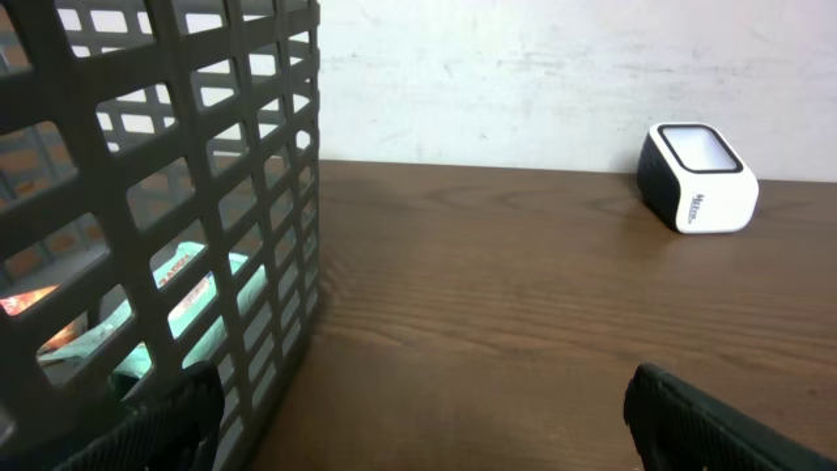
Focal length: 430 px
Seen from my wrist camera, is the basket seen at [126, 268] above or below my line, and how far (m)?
up by 0.017

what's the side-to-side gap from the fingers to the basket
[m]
left by 0.076

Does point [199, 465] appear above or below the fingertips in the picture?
below

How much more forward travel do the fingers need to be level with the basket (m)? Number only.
0.023

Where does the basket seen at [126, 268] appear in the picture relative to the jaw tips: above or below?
above

